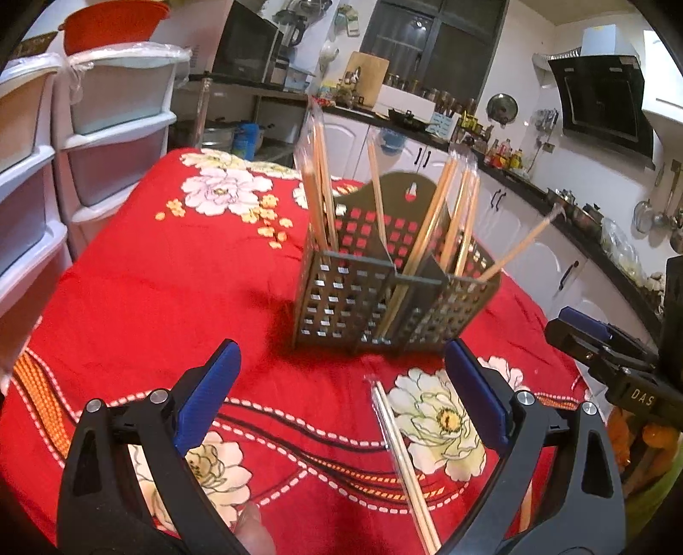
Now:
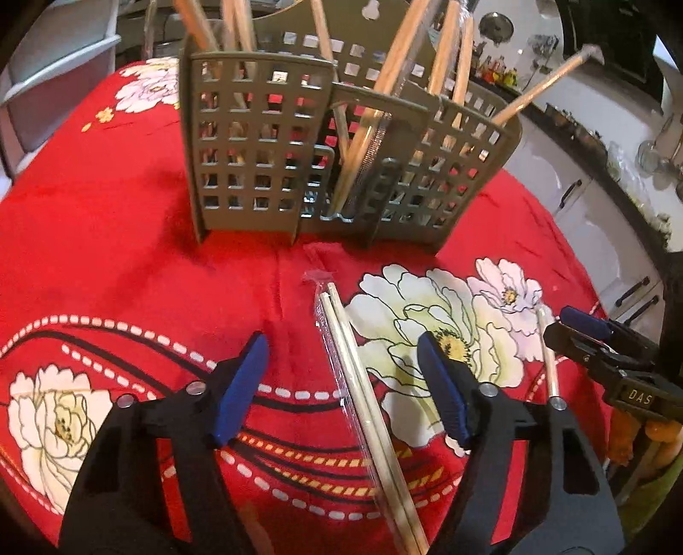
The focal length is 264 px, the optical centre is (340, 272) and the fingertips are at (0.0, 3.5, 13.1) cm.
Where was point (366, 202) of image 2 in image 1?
[401, 332]
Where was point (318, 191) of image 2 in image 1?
[374, 327]
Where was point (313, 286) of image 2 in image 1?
[368, 384]
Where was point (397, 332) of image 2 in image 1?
[416, 410]
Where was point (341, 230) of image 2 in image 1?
[383, 347]
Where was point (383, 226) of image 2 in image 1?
[409, 344]
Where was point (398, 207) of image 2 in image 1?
[419, 334]
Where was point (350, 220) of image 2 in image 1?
[389, 342]
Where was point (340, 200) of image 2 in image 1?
[384, 330]
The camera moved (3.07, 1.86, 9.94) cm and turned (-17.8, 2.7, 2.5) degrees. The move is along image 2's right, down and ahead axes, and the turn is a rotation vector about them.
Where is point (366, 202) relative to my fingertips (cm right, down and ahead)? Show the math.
Match in image 1: (401, 332)
Lens distortion: too large to triangulate
Estimated depth ≈ 14.9 cm
Right of the camera ≈ 1.5 cm
Down from the camera ≈ -4.1 cm
From the fingertips = (right, down, depth) − fingertips = (1.5, -4.1, 14.9) − (0.0, 3.5, 13.1) = (1.5, -7.6, 1.8) cm
Is that point where the fingertips would close? no
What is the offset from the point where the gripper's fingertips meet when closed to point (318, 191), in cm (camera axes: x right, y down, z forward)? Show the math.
Match in image 1: (374, 327)
Lens distortion: too large to triangulate
Estimated depth ≈ 13.8 cm
Right of the camera ≈ -1.2 cm
Down from the camera ≈ -4.4 cm
From the fingertips = (right, down, depth) − fingertips = (-1.2, -4.4, 13.8) − (0.0, 3.5, 13.1) = (-1.2, -7.9, 0.7) cm
Is that point where the fingertips would close? no
